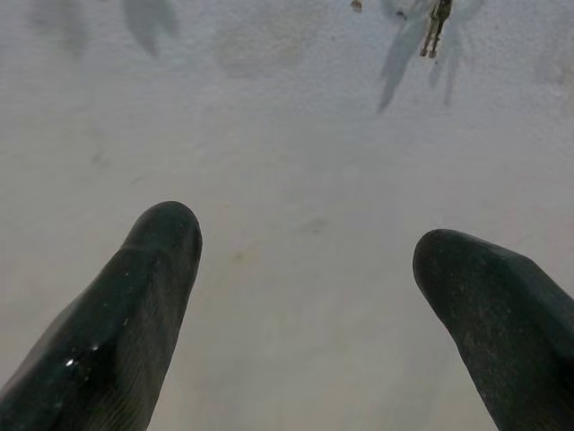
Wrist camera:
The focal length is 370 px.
For the surface at (x=176, y=320) versus the surface at (x=344, y=74), closer to the camera is the surface at (x=176, y=320).
The real-world distance between the surface at (x=122, y=180) and the surface at (x=442, y=58) is approximately 24.7cm.
The 3D distance between the surface at (x=333, y=52) and the surface at (x=344, y=74) comes to 1.7cm.
Comparing how far the surface at (x=122, y=180) and the surface at (x=543, y=162) are from the camera, the nearer is the surface at (x=122, y=180).
